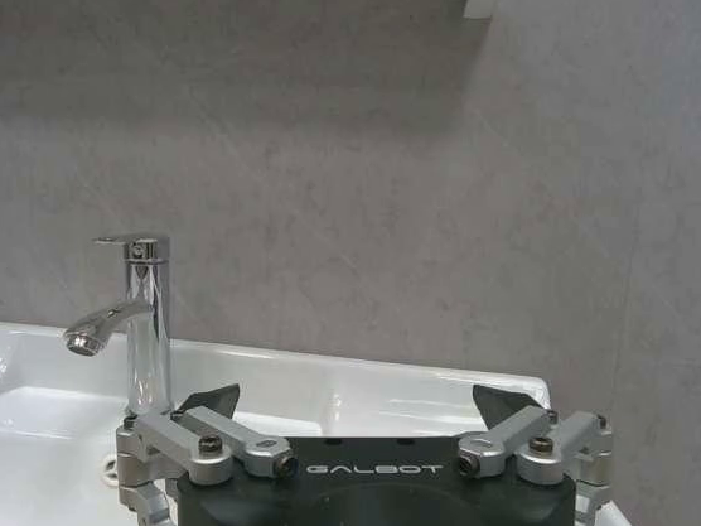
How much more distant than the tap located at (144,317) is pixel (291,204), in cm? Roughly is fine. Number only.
7
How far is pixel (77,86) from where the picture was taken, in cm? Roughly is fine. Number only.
54
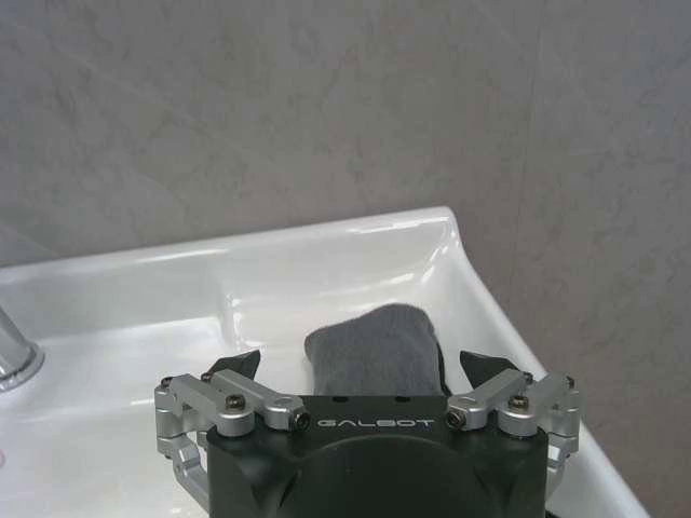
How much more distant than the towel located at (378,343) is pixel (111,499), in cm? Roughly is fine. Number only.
5
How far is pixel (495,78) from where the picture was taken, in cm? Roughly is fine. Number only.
34
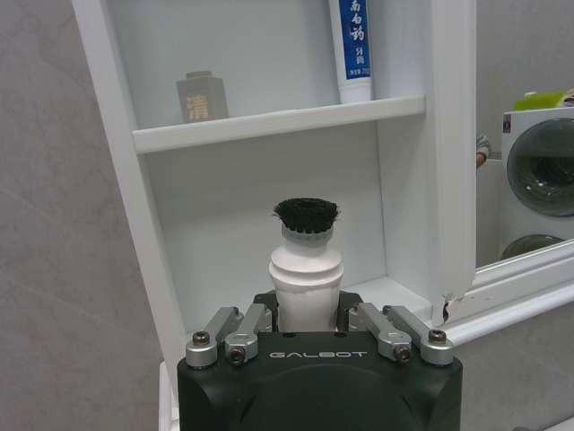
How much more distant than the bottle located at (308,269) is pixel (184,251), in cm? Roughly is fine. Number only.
20
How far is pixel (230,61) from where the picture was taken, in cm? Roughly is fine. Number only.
35
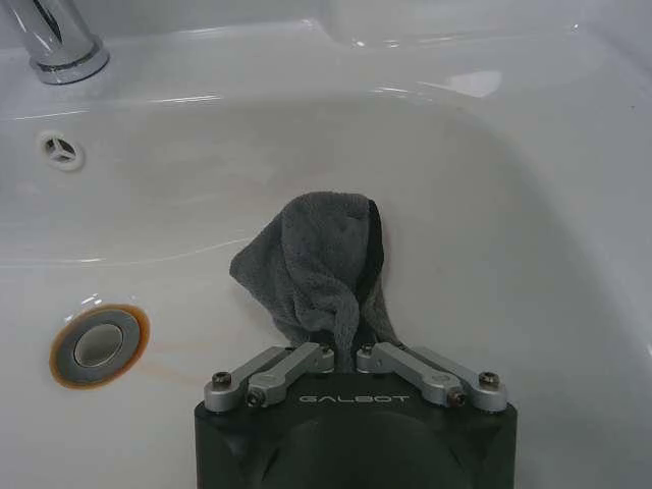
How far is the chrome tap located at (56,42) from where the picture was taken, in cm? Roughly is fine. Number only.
25
